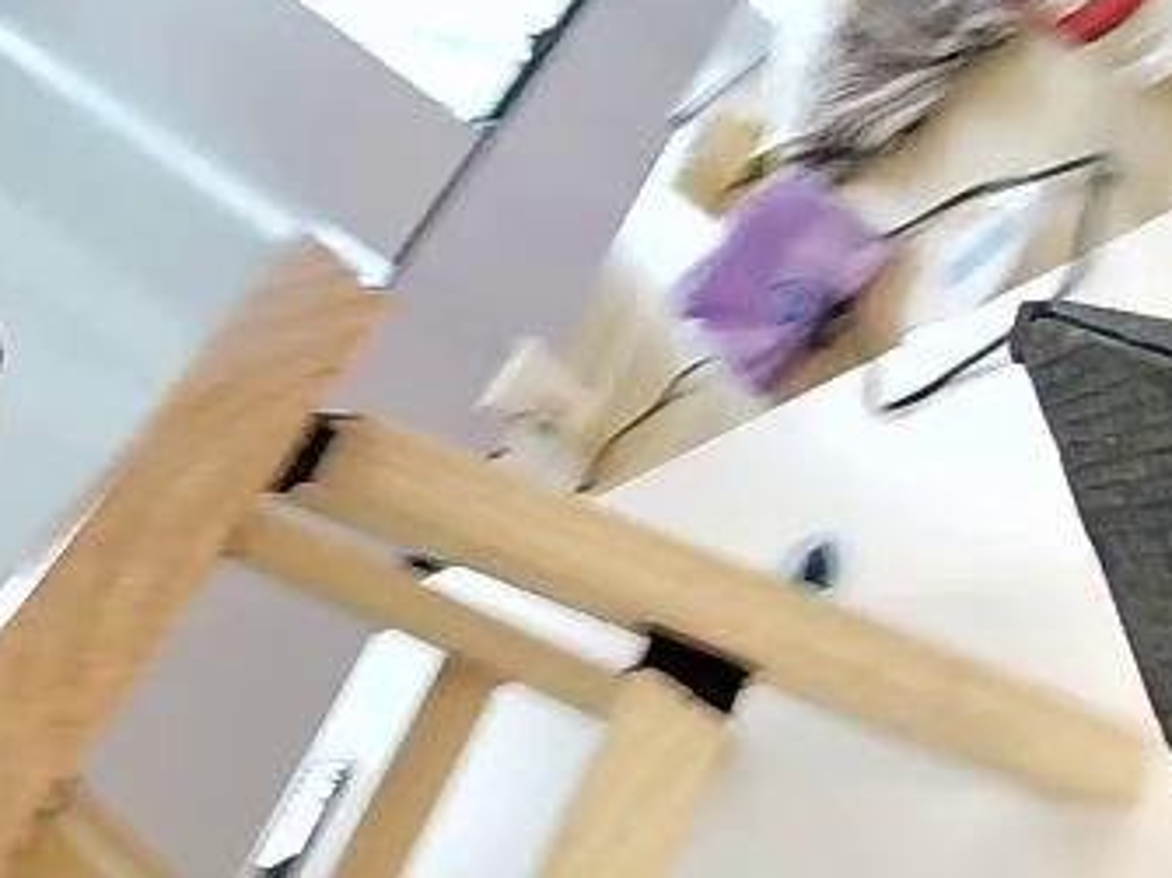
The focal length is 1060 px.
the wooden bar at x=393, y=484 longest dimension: 8in
